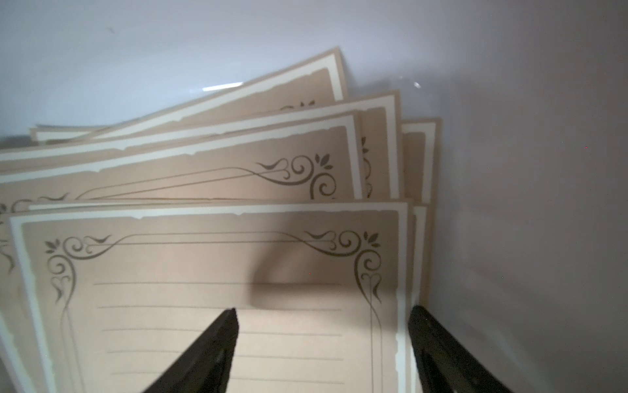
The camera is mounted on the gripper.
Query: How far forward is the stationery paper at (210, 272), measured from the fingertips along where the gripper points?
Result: 14 millimetres
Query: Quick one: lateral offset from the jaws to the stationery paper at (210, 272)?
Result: Left: 51 millimetres
